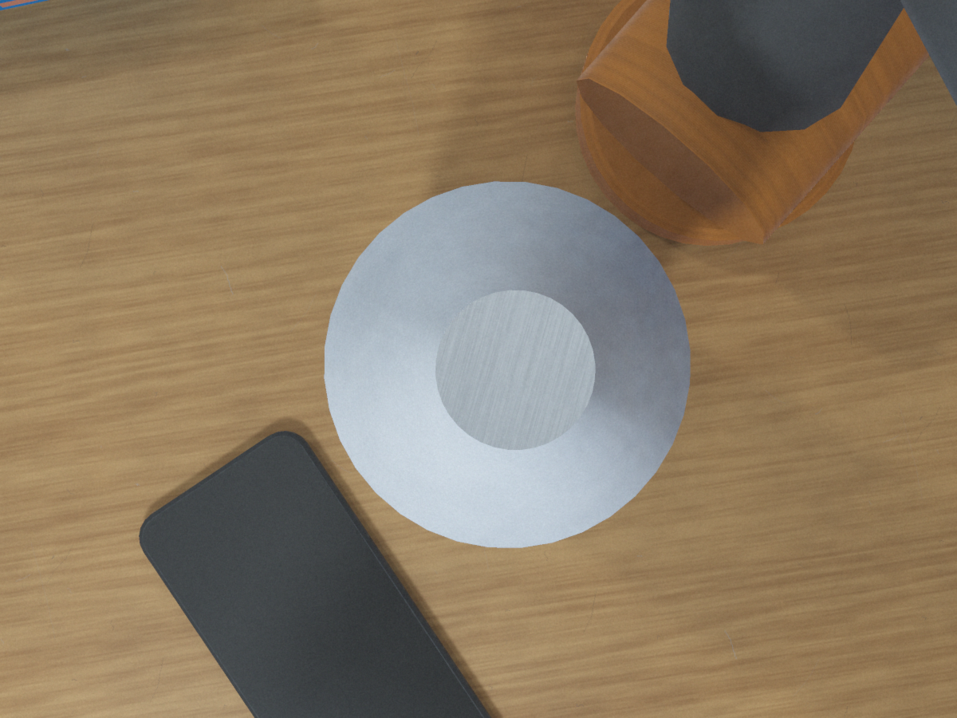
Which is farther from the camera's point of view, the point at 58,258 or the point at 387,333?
the point at 58,258

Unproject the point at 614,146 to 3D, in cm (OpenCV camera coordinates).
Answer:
(5.0, -7.9, 55.6)

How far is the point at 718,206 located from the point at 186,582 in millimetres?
256

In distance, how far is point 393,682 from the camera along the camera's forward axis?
0.58 meters

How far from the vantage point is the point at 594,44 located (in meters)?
0.56

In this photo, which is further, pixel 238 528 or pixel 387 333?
pixel 238 528

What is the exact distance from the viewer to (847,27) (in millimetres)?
345

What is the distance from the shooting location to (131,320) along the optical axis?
1.939 ft

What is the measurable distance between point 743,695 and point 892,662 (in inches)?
2.37

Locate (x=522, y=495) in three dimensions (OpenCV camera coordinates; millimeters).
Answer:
(10, 30, 330)

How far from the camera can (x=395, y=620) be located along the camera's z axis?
0.58 metres

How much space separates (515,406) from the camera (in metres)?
0.28

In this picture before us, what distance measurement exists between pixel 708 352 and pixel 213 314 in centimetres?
19.6

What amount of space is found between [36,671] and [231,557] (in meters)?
0.09

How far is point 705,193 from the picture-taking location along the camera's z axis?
48.4 cm

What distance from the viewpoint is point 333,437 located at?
59.2cm

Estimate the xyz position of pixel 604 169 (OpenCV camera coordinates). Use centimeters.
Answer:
(4.7, -7.1, 55.8)

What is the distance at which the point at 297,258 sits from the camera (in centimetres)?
59.1

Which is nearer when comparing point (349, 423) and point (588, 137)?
point (349, 423)

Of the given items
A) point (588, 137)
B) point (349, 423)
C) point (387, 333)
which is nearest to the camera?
point (387, 333)

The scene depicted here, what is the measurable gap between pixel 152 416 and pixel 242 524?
56 millimetres

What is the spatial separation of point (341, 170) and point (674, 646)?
23.0cm

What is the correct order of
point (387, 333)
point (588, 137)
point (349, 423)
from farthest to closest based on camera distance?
point (588, 137) > point (349, 423) > point (387, 333)
